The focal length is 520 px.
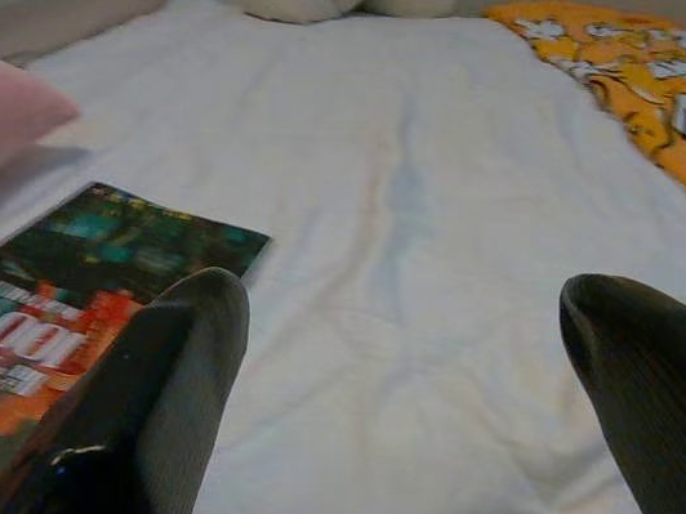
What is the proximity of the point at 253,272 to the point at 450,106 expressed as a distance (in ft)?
1.333

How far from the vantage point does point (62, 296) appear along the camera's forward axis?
1.027 feet

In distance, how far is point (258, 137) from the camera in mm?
546

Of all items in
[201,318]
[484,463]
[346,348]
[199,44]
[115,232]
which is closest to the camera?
[201,318]

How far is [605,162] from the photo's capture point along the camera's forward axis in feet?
1.736

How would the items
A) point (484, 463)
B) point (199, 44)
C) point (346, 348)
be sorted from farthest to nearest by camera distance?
point (199, 44) → point (346, 348) → point (484, 463)

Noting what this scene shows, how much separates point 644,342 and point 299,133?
0.516m

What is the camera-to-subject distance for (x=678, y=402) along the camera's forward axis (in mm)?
66

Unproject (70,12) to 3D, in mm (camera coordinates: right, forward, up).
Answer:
(-444, 867, 400)

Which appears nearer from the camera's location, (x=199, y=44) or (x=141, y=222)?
(x=141, y=222)

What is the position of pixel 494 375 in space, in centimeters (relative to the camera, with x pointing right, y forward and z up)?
(8.3, 28.9, -6.5)

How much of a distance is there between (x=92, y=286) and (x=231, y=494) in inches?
6.22

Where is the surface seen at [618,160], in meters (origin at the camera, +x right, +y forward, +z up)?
(0.287, 0.536, 0.101)

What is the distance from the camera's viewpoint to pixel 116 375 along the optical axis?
0.213 feet

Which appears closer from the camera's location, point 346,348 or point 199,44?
point 346,348

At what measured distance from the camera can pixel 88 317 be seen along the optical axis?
0.302 metres

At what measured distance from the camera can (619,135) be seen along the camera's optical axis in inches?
23.21

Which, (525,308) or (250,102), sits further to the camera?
(250,102)

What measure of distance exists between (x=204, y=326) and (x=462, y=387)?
22.9cm

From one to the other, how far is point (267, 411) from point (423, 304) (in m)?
0.120

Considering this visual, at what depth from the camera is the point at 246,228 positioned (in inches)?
15.80

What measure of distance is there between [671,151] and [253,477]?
52.8 centimetres

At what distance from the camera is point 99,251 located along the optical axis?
35.1cm
